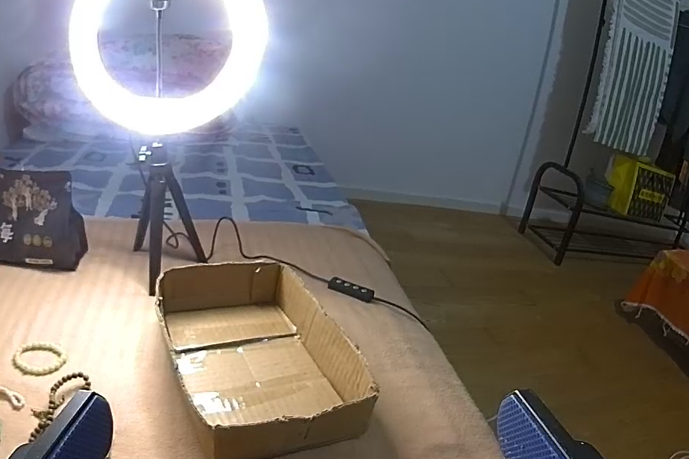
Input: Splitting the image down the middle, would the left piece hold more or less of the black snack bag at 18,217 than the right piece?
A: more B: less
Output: A
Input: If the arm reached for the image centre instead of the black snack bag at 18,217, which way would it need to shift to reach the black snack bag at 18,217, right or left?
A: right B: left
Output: B
